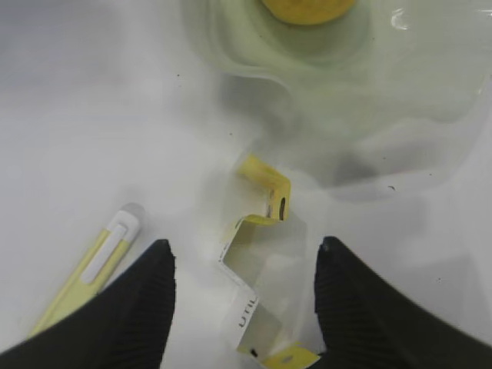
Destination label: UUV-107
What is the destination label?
UUV-107
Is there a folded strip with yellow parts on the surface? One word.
Yes
how far do the fingers have to go forward to get to the point at pixel (247, 314)
Report lengths in cm.
The point at pixel (247, 314): 5.0 cm.
how much left or right till im lined up with the point at pixel (247, 314)
Report lengths in cm.
For the point at pixel (247, 314): 0.3 cm right.
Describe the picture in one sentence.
Two dark gripper fingers point toward a folded yellow and pale strip on a light surface, with a translucent greenish object and a yellowish stick-like item nearby.
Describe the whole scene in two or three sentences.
A light, plain surface holds a zigzag-folded strip with yellow and pale sections and a yellowish stick-like item with a pale tip to its left. At the top is a translucent, pale green object with something yellow-orange in it. Two dark gripper fingers reach in from the bottom.
